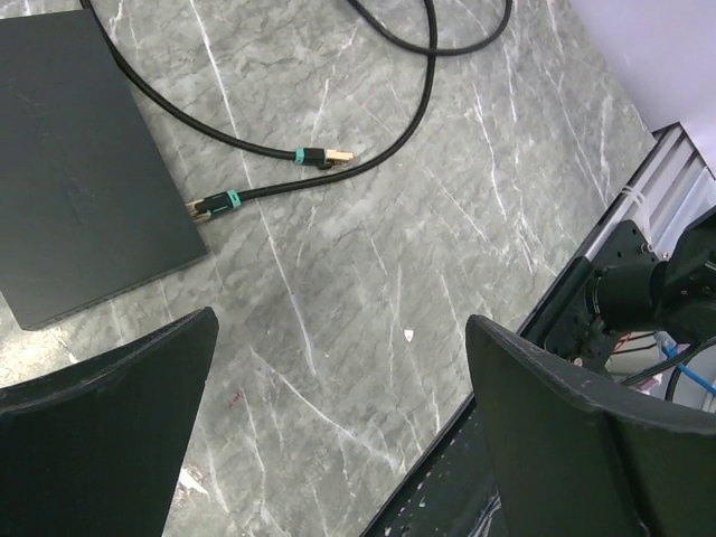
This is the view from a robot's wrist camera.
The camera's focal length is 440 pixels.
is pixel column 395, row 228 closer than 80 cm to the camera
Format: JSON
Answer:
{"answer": true}
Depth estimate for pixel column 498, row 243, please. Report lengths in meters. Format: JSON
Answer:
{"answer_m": 0.392}
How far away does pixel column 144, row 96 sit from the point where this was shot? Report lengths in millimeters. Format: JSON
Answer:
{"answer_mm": 282}
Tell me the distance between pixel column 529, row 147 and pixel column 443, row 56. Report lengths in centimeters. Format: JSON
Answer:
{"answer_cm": 12.2}
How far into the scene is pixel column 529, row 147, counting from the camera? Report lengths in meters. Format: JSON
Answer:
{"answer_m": 0.430}
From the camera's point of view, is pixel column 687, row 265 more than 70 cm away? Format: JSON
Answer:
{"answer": false}
